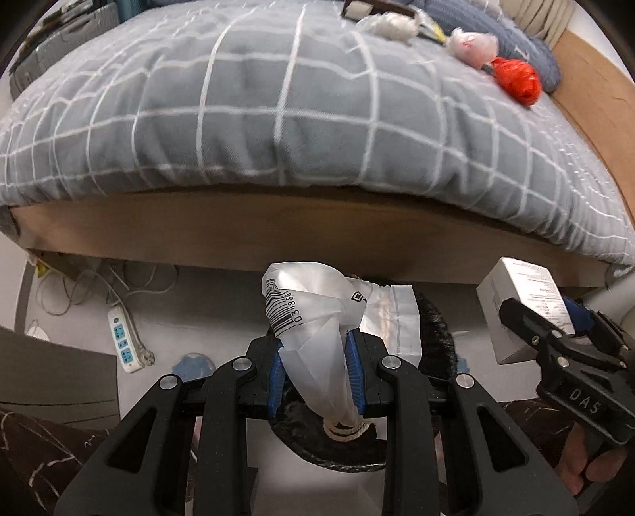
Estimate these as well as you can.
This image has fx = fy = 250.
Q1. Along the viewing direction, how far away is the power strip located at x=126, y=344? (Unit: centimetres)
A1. 44.3

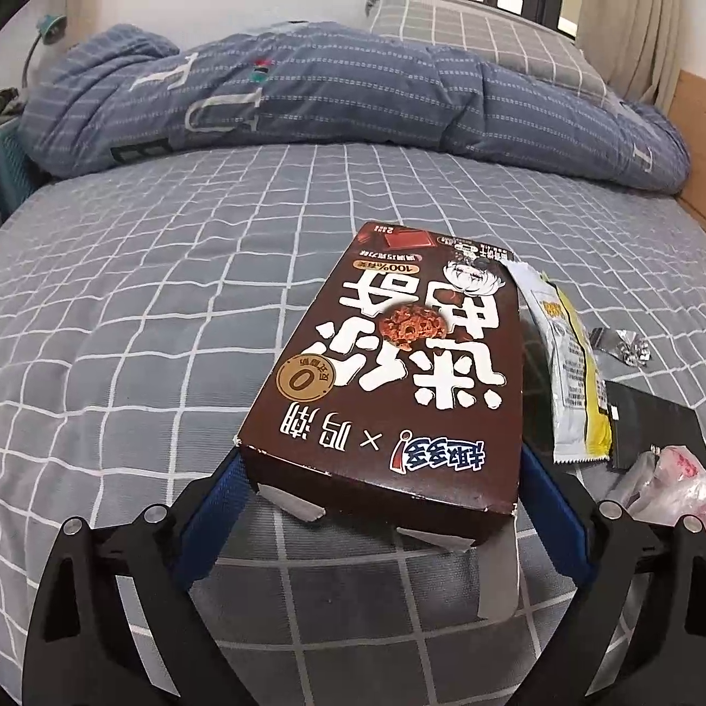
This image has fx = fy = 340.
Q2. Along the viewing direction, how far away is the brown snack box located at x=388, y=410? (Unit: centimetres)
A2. 10.8

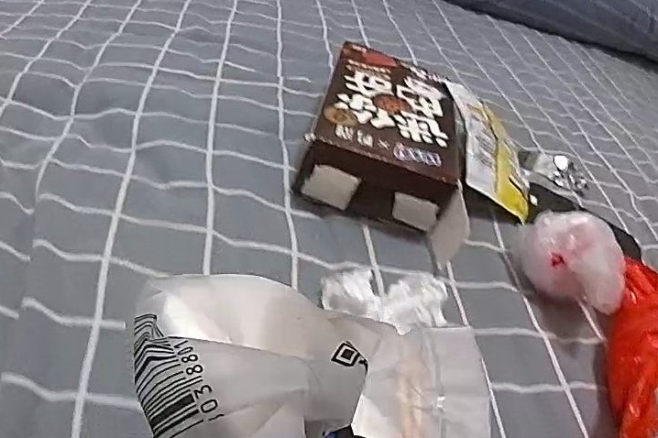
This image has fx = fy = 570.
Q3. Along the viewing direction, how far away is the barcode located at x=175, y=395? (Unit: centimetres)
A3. 10.0

